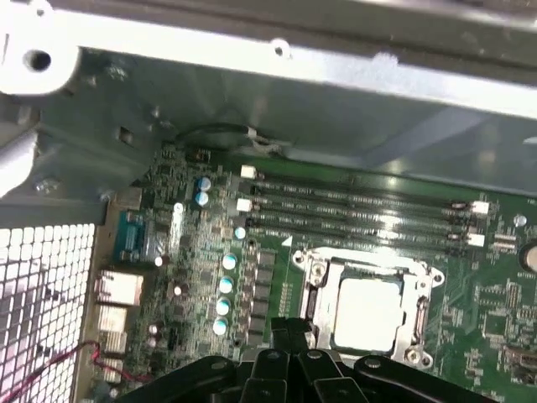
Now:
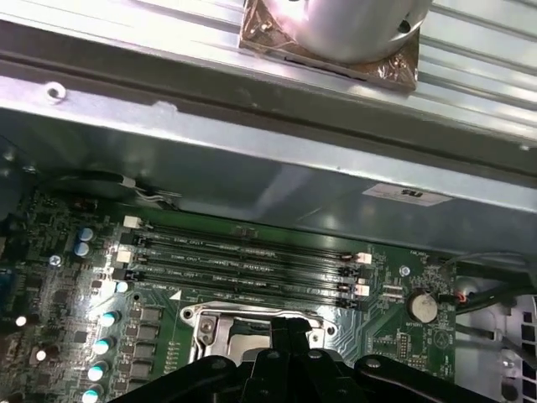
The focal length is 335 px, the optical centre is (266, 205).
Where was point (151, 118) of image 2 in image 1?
[373, 72]
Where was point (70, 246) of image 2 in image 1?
[190, 195]
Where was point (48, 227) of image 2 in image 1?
[169, 177]
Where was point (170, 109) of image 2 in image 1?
[391, 61]
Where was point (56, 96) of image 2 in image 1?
[281, 53]
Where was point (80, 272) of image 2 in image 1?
[200, 219]
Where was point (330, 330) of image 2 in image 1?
[436, 278]
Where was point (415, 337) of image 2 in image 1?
[526, 288]
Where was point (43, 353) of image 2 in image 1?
[178, 288]
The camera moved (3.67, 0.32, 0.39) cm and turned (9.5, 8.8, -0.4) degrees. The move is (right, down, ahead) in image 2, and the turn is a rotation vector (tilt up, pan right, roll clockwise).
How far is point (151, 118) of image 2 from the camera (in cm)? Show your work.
Same point in image 1: (373, 72)
Lens distortion: small
With the camera's turn undone = (373, 72) rotated by (-9.5, -8.8, 0.4) degrees = (315, 137)
Shift in x = 315 - 151 = 164 px
Pixels from centre = 315 - 266 = 49 px
Depth = (focal length × move right - pixels from centre × move ahead) / shift = (335 × 3.67 - 49 × 0.39) / 164 = (1229.45 - 19.11) / 164 = 1210.34 / 164 = 7.4 cm
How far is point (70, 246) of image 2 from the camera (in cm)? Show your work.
Same point in image 1: (190, 195)
Lens distortion: small
With the camera's turn undone = (190, 195) rotated by (-9.5, -8.8, 0.4) degrees = (132, 251)
Shift in x = 132 - 70 = 62 px
Pixels from centre = 132 - 266 = -134 px
Depth = (focal length × move right - pixels from centre × move ahead) / shift = (335 × 3.67 - (-134) × 0.39) / 62 = (1229.45 - (-52.26)) / 62 = 1281.71 / 62 = 20.7 cm
